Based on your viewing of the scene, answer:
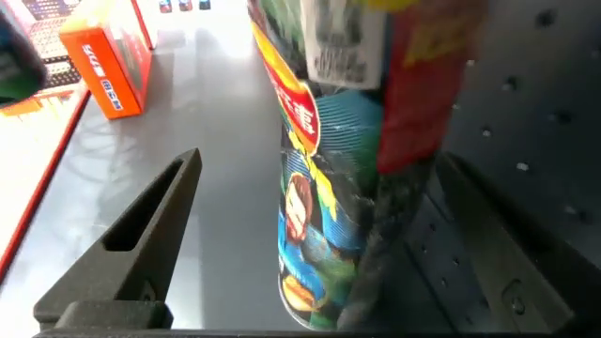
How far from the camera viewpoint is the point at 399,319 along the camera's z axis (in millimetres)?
199

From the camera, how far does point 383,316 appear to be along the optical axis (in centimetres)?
20.1
